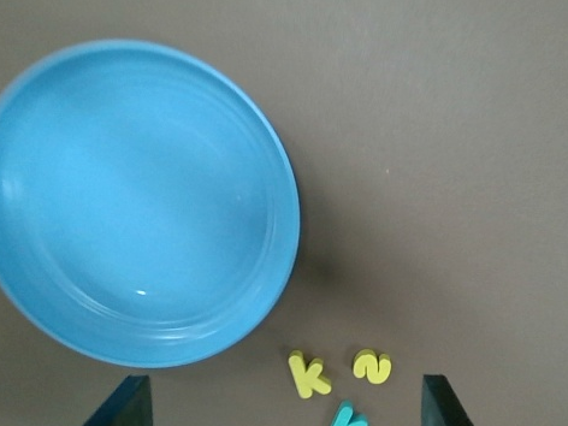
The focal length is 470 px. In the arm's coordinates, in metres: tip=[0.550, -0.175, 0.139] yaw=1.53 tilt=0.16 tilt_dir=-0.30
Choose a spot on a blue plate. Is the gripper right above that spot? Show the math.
Blue plate: at (132, 189)
Spot straight below the gripper: (309, 251)
Offset right in the image ≈ -0.111 m
Offset up in the image ≈ 0.043 m
Image right, in the arm's axes = (cos(yaw), sin(yaw)) = (cos(1.53), sin(1.53)) = (0.041, 0.999)
Image up, in the arm's axes = (-sin(yaw), cos(yaw)) = (-0.999, 0.041)
Move = offset right × image right + offset up × image up = -0.111 × (0.041, 0.999) + 0.043 × (-0.999, 0.041) = (-0.048, -0.109) m
Goal = tip + move = (0.550, -0.175) + (-0.048, -0.109) = (0.502, -0.284) m
Distance to move = √((-0.048)² + (-0.109)²) = 0.119 m
Lined up (within 0.02 m)? 0.119 ≥ 0.02, so no
